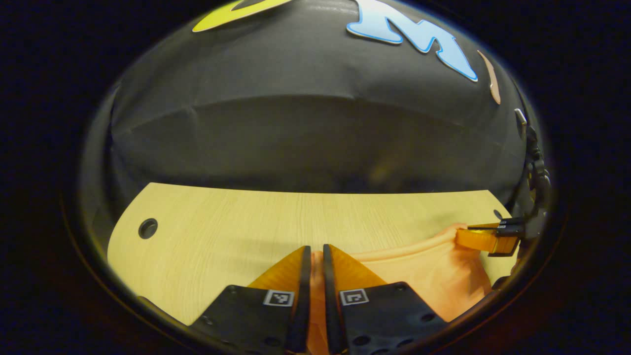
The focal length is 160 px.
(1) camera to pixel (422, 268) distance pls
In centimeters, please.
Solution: The camera is 14.6 cm from pixel (422, 268).
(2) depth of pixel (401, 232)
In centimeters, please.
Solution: 22.0 cm or so.
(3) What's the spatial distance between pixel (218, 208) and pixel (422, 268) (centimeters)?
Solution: My estimate is 34.5 cm.
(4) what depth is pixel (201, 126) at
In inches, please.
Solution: It's 9.4 in away.
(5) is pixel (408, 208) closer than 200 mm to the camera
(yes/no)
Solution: No.
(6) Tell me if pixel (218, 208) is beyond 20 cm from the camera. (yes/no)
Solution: Yes.
